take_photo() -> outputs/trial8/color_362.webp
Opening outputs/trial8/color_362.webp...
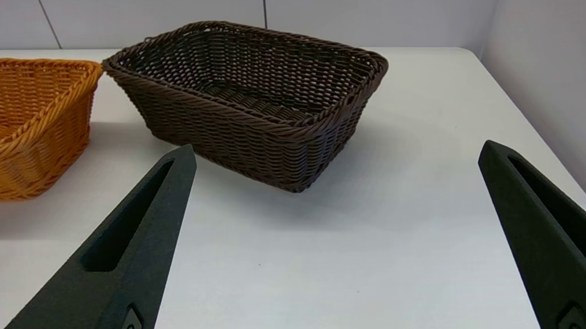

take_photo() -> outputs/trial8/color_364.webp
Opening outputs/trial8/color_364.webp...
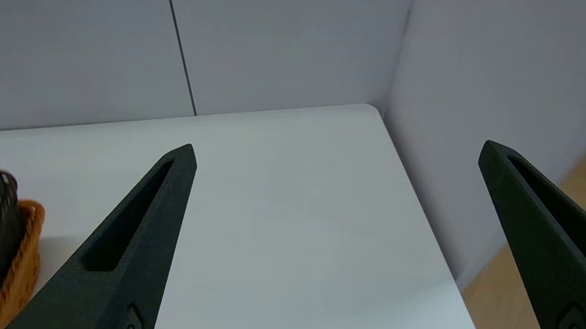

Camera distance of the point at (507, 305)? About 117.5 centimeters from the camera.
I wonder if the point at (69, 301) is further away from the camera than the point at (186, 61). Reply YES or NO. NO.
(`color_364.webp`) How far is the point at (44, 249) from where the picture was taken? It's 56.2 centimeters away.
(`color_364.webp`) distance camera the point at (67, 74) The depth is 68.6 centimeters.
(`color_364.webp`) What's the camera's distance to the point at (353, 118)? The camera is 79.5 centimeters from the point at (353, 118).
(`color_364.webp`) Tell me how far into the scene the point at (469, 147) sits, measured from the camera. It's roughly 52.1 centimeters from the lens.
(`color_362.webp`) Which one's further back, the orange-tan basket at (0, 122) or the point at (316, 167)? The more distant is the orange-tan basket at (0, 122).
